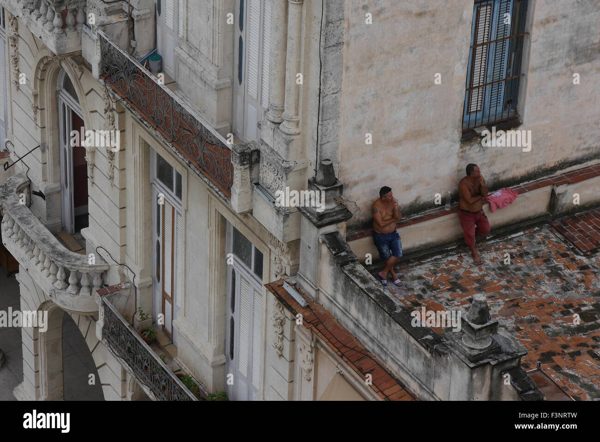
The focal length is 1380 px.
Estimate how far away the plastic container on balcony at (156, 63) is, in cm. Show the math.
Endpoints: (155, 53), (155, 74)
Actual size ≈ 38.2 cm
Apparent size = 74 − 53 = 21 px
Depth = focal length × actual size ÷ apparent size = 1380 × 38.2 ÷ 21 = 2510.3 cm
